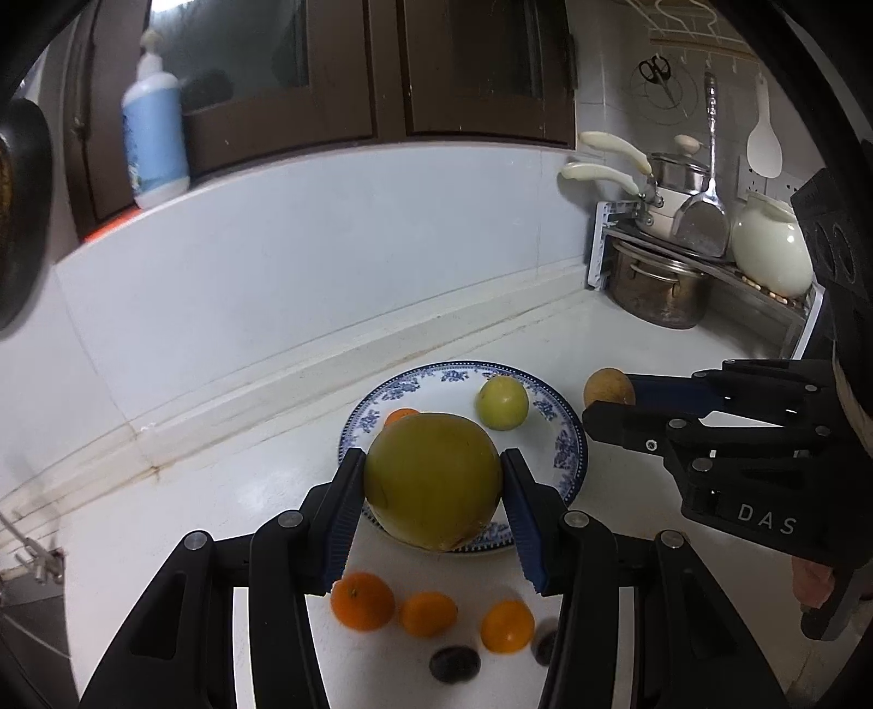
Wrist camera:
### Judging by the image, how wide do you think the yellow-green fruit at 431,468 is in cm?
Roughly 4 centimetres.

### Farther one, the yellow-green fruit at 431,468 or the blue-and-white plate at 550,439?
It would be the blue-and-white plate.

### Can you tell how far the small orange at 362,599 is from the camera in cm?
Around 16 centimetres.

